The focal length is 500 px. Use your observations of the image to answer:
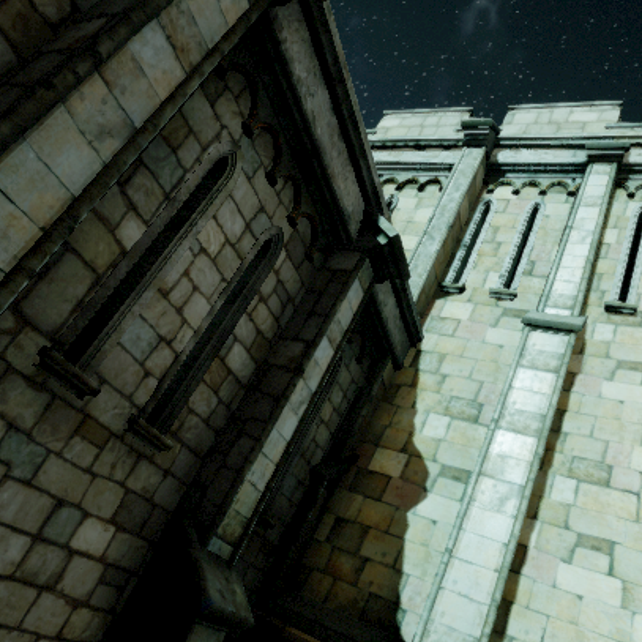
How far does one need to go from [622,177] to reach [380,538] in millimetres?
8251

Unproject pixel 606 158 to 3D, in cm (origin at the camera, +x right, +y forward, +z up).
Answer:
(552, 982, 306)

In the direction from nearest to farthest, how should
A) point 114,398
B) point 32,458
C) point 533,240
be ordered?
point 32,458, point 114,398, point 533,240

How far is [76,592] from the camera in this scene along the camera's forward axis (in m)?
3.92

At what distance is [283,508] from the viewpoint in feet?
21.2

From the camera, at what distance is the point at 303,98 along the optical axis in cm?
536

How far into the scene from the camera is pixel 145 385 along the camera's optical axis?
4399mm

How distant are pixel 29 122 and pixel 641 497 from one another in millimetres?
7113

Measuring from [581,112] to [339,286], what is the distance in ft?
27.8

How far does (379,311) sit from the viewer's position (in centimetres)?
752

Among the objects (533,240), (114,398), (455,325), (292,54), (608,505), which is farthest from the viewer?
(533,240)

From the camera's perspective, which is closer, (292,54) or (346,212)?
(292,54)

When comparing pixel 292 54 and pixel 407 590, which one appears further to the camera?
pixel 407 590

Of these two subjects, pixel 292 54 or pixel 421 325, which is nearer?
pixel 292 54

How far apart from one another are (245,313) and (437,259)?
5222 mm

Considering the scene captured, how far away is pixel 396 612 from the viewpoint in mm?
5839

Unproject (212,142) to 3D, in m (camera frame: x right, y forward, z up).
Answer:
(-0.92, 4.76, 1.51)

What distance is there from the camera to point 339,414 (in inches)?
293

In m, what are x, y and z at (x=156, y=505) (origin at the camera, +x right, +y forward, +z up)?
(-1.51, 4.62, -1.73)

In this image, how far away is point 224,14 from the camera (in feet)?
13.5

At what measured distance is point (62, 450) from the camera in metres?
3.81

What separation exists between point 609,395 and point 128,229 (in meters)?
6.63

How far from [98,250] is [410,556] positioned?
5.15m
